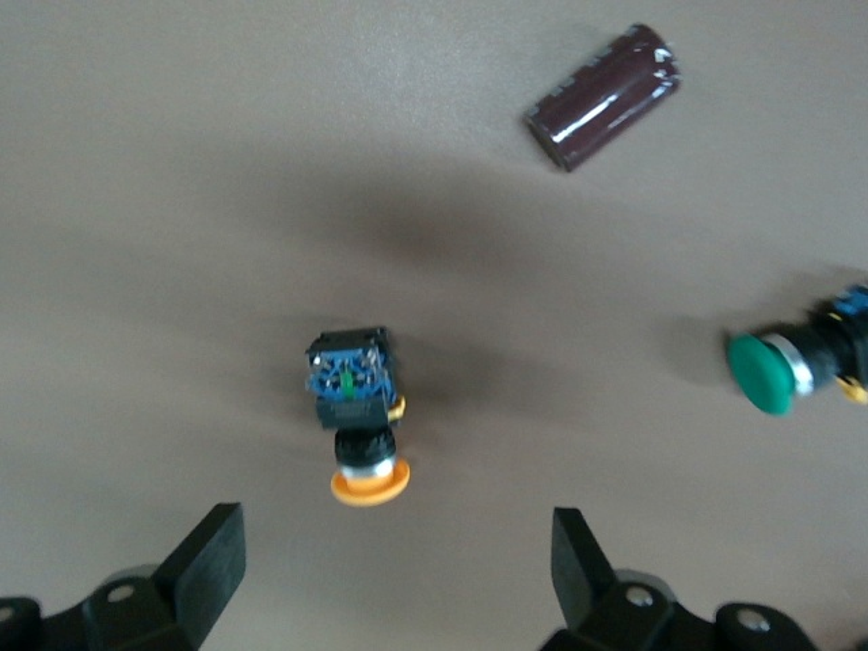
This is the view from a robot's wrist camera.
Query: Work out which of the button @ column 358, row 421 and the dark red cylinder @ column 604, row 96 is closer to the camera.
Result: Looks like the dark red cylinder.
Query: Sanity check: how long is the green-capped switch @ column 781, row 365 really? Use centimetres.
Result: close to 3.8 cm
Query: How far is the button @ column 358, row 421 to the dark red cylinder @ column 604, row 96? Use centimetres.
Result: About 16.8 cm.
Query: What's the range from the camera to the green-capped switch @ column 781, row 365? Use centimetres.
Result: The camera is 22.5 cm from the green-capped switch @ column 781, row 365.
